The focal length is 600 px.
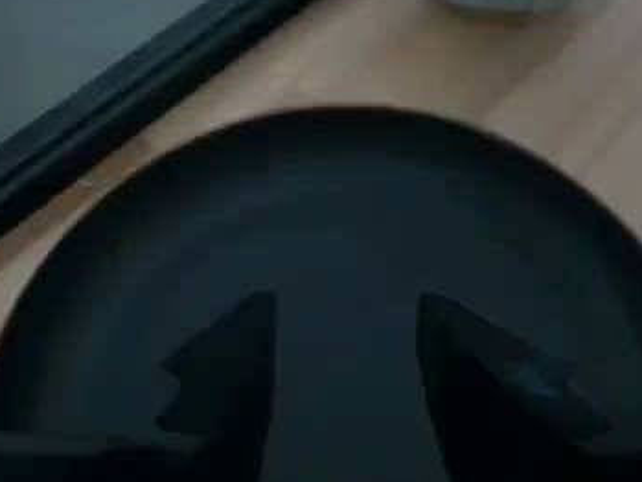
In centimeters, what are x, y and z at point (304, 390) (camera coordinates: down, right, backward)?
(5.6, -0.6, -22.5)

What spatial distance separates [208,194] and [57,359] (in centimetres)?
9.3

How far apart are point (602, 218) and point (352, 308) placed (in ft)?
0.341

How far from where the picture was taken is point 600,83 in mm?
304

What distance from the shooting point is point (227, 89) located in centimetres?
32.0

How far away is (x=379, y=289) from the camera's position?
0.244 metres

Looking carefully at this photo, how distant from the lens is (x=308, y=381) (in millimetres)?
227

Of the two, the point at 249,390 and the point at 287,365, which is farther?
the point at 287,365

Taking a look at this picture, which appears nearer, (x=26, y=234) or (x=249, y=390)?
(x=249, y=390)

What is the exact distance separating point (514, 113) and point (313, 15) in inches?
5.20

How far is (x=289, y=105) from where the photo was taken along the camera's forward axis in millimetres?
311

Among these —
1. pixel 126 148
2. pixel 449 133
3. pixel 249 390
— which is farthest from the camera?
pixel 126 148

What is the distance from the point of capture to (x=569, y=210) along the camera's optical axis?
0.239 metres

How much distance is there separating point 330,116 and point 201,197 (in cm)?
6.9

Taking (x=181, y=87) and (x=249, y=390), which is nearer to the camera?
(x=249, y=390)

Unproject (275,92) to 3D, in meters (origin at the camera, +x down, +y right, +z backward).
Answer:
(-0.079, -0.025, -0.316)

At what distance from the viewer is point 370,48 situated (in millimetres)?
331

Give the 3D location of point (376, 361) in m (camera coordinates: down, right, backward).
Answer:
(0.046, 0.021, -0.229)

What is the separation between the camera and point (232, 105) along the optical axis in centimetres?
31.2

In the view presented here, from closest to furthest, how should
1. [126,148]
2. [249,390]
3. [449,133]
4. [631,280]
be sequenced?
1. [249,390]
2. [631,280]
3. [449,133]
4. [126,148]

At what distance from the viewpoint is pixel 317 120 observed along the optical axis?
272 mm

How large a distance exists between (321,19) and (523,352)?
30.4 centimetres

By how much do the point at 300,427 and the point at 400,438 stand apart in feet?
0.117
